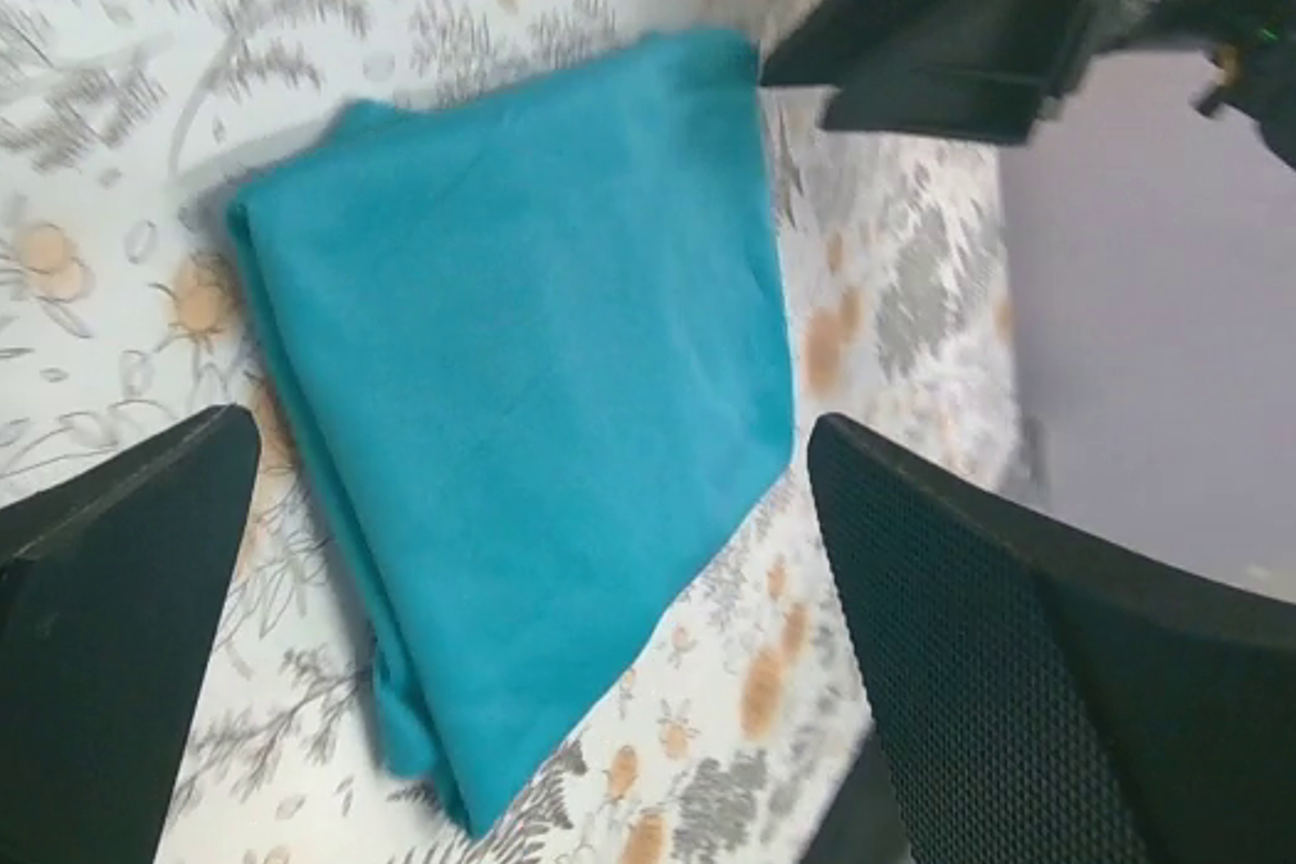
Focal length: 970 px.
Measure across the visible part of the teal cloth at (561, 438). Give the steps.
True span ≈ 19.4 cm
Opposite edges: (483, 96), (617, 678)
Apparent span = √((617 − 483)² + (678 − 96)²) = 597 px
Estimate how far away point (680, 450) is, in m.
0.352
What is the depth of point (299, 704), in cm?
24.9
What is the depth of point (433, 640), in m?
0.257
